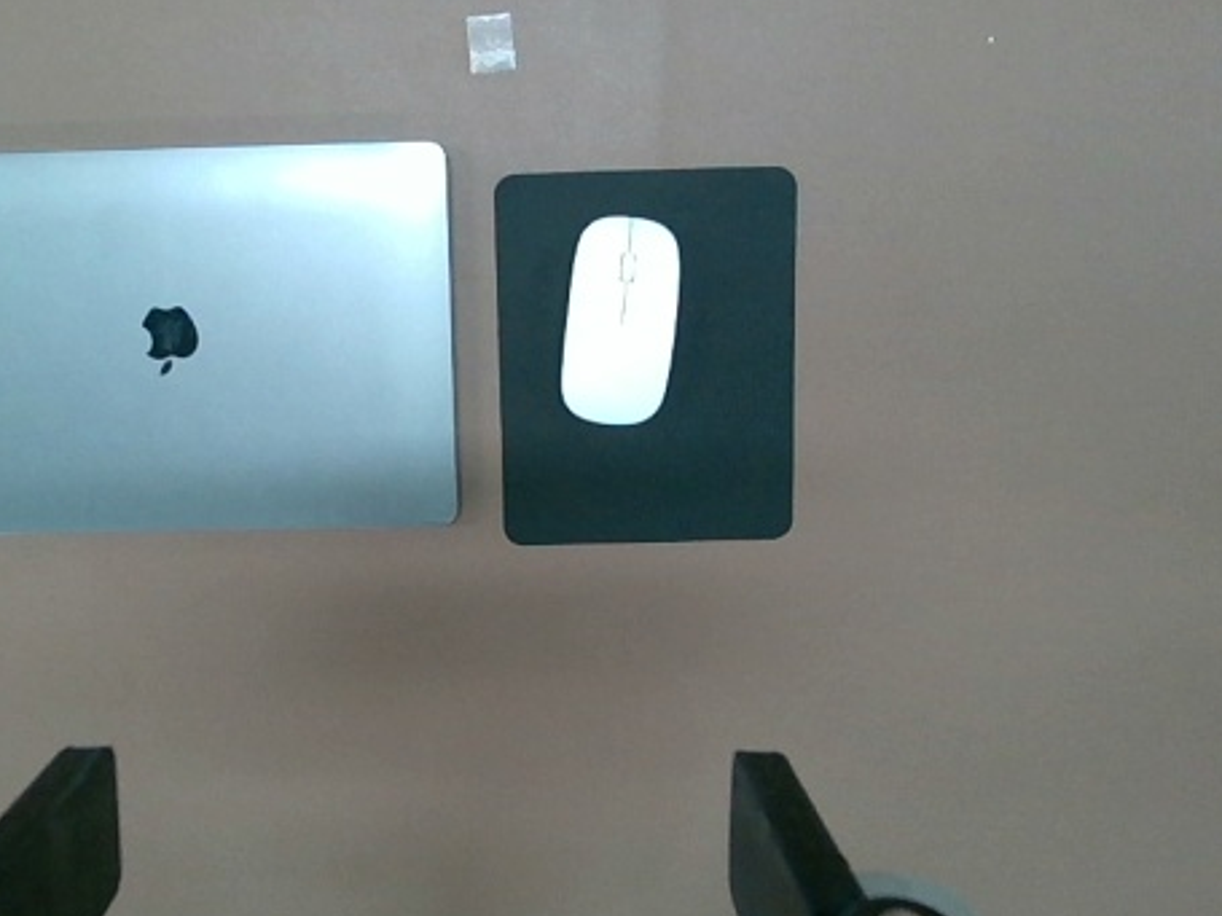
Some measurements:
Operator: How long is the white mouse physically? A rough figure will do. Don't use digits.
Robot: eleven centimetres
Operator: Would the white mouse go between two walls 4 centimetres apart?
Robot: no
